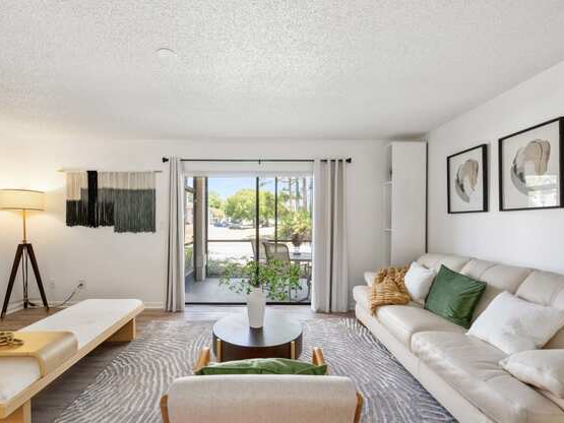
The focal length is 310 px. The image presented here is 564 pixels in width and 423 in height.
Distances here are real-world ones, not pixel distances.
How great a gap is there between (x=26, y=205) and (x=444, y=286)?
16.2ft

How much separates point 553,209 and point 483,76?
117 centimetres

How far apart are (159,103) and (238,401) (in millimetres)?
2811

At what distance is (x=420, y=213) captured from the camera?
420 centimetres

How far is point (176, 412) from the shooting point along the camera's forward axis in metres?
0.97

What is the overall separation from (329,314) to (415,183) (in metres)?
2.11

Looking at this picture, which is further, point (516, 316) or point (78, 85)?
point (78, 85)

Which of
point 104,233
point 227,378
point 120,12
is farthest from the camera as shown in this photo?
point 104,233

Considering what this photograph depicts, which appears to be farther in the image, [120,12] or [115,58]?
[115,58]

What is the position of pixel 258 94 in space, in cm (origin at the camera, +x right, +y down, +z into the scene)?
(-22, -108, 279)

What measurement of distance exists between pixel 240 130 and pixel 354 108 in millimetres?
1485

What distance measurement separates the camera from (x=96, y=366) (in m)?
2.61

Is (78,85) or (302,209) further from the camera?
(302,209)

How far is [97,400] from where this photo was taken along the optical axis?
7.00 feet

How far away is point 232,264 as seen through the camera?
2850 millimetres

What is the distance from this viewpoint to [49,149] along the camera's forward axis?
4.24 meters

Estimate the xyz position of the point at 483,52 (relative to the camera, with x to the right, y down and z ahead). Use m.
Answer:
(1.38, -1.10, 2.19)

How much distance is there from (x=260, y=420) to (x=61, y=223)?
457 cm

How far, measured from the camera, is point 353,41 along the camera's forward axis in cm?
199

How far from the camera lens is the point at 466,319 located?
2539 millimetres

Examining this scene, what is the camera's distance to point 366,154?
4519 millimetres

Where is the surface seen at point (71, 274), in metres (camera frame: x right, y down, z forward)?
(-3.06, 0.91, 4.25)

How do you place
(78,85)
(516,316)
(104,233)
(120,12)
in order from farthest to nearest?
1. (104,233)
2. (78,85)
3. (516,316)
4. (120,12)
